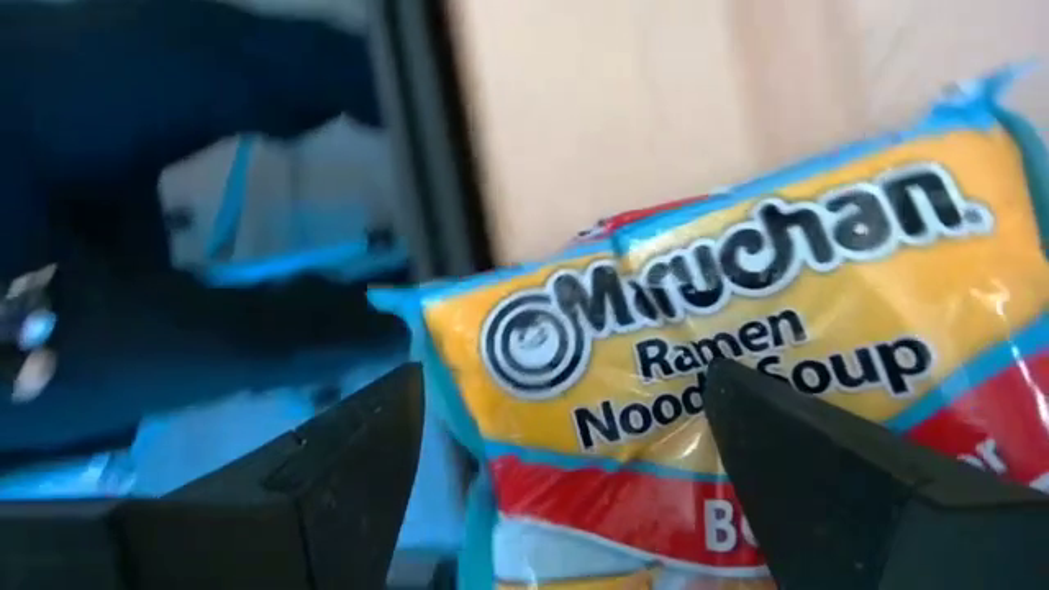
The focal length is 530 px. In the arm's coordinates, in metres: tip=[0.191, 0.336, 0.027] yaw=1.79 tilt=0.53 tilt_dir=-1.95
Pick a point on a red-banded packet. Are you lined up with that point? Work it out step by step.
Red-banded packet: pixel (740, 328)
Where the gripper would land: (574, 385)
Error right in the picture: about 0.032 m
Error up in the picture: about 0.013 m
Picture right, in the arm's axes = (cos(yaw), sin(yaw)) = (cos(1.79), sin(1.79)) = (-0.217, 0.976)
Picture up, in the arm's axes = (-sin(yaw), cos(yaw)) = (-0.976, -0.217)
Move = error right * picture right + error up * picture up = 0.032 * (-0.217, 0.976) + 0.013 * (-0.976, -0.217) = (-0.020, 0.028) m
Target = tip + move = (0.191, 0.336) + (-0.020, 0.028) = (0.171, 0.364) m
Length of the move = sqrt((-0.020)^2 + 0.028^2) = 0.034 m
Lined up (within 0.02 m)? 0.034 >= 0.02, so no
